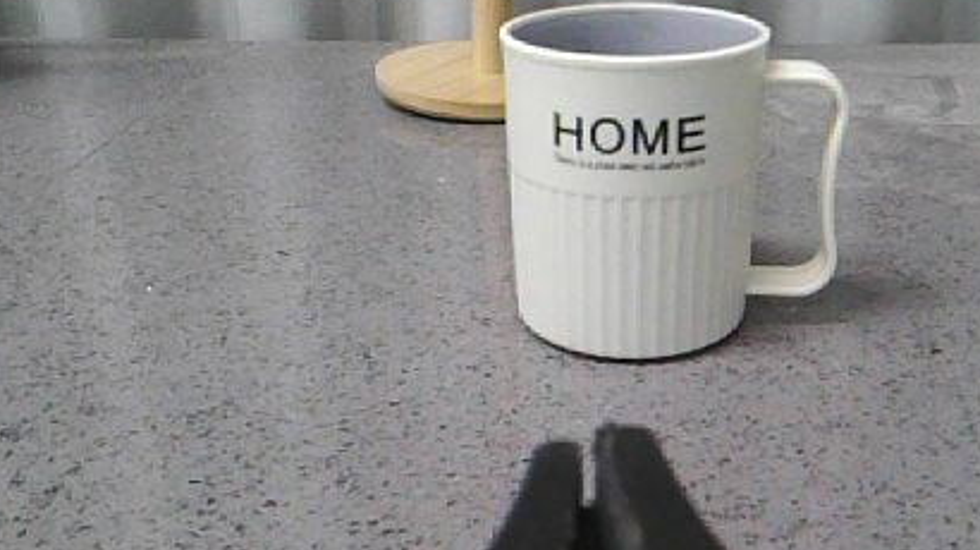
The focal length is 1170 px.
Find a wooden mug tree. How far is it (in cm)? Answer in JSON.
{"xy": [443, 77], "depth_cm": 63.1}
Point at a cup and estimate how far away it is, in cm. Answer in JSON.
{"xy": [629, 99], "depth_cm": 32.8}
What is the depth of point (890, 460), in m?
0.310
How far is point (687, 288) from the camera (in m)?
0.354
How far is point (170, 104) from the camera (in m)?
0.627
